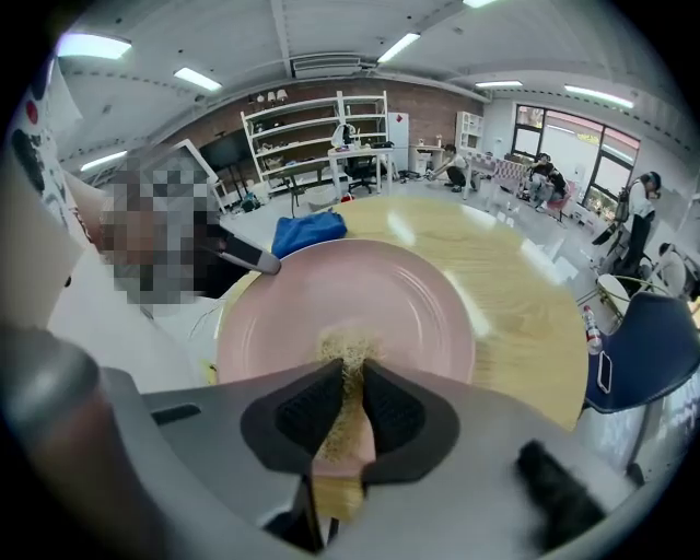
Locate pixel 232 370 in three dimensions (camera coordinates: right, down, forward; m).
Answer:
(-0.131, 0.097, 0.143)

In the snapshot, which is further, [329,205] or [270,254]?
[329,205]

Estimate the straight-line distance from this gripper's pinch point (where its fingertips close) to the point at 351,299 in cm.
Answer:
10.2

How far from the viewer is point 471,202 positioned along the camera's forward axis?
228.3cm

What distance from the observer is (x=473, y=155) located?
1.80m

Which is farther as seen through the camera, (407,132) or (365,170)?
(407,132)

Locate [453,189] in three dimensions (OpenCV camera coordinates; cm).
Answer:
(196.2, -179.5, 271.5)

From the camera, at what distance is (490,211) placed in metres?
2.05

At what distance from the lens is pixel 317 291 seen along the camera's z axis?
21.4 centimetres

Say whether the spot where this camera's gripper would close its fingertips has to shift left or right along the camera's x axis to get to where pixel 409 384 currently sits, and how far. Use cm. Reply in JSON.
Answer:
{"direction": "right", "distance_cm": 3.4}

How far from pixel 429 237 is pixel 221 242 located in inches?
12.24

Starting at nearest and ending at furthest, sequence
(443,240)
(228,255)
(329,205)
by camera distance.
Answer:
(228,255) → (443,240) → (329,205)

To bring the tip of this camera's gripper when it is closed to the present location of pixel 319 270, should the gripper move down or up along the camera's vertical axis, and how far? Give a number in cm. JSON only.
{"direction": "up", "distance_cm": 6.8}

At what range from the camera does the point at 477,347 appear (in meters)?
0.14

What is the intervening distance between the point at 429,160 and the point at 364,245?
16.190ft

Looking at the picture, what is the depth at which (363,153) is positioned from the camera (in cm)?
185.1

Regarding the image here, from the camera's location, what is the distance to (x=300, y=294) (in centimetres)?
21.1

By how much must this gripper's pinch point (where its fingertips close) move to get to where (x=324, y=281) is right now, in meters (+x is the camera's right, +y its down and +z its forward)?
(-0.032, -0.052, 0.115)

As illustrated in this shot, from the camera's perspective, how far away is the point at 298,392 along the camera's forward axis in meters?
0.06

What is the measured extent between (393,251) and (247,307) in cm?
20.6

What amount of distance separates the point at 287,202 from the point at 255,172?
4.802 feet

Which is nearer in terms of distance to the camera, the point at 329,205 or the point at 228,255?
the point at 228,255

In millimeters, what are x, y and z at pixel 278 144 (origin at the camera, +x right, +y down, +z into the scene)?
(-1680, -3059, 2901)

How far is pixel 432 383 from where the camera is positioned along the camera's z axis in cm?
6.9

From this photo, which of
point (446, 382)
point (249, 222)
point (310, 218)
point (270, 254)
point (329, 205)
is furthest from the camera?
point (249, 222)

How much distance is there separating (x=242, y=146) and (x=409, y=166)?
4.06 meters

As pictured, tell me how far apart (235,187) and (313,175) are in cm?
201.1
